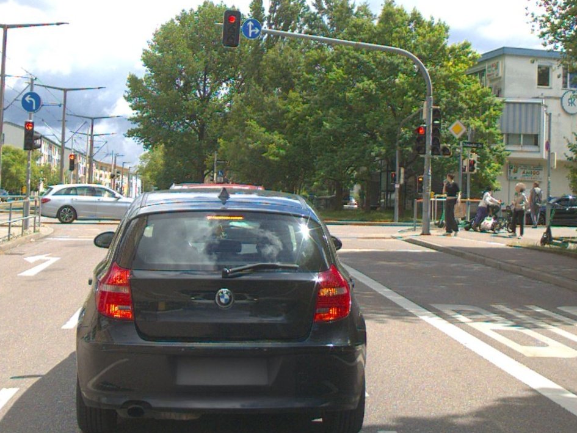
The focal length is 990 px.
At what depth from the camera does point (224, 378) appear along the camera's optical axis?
5.16 m

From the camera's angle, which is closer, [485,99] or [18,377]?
[18,377]

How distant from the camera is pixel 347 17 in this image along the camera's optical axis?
69.4 meters

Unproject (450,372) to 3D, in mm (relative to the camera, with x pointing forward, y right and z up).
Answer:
(8113, 1310, -1198)

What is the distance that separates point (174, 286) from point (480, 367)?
3.85 m

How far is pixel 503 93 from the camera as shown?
63608 millimetres

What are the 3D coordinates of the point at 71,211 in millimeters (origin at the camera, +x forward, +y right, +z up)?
(36235, -8066, 169)

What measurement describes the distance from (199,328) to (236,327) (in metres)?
0.19

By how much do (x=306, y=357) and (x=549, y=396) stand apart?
105 inches

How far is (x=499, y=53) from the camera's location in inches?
2507

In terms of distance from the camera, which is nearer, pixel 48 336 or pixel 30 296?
pixel 48 336

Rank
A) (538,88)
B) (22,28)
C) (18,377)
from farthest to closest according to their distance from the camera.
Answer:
(538,88) → (22,28) → (18,377)

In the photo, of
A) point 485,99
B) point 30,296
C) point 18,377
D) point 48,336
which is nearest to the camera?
point 18,377

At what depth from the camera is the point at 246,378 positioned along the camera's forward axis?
5.20 m

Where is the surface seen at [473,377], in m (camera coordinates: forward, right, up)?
(8.00, 1.47, -1.22)

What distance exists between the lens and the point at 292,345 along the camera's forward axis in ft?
17.5

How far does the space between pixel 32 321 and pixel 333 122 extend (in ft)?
154

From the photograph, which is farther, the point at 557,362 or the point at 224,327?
the point at 557,362

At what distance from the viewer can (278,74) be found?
229ft

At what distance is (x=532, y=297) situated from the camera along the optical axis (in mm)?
13838

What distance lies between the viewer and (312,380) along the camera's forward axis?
17.2ft

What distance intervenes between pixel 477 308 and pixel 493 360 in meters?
3.86

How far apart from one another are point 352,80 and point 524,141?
451 inches
